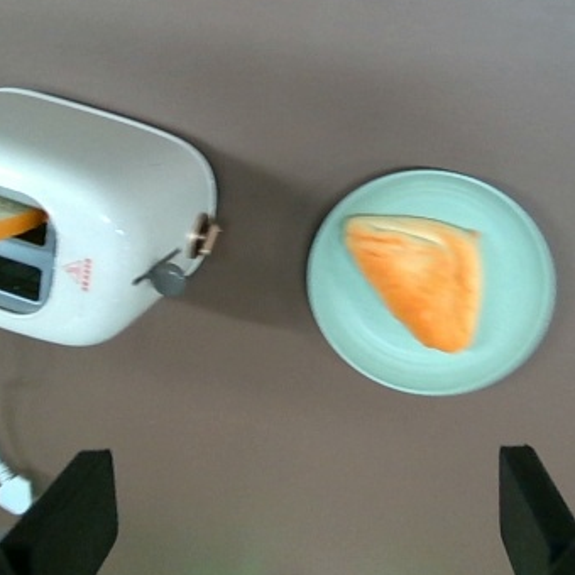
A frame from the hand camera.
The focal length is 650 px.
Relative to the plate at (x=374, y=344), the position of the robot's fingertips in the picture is lower.
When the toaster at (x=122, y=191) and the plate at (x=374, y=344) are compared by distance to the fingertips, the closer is the toaster.
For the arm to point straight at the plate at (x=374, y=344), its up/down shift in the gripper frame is 11 centimeters down.
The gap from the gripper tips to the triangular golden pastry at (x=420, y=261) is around 36 centimeters.
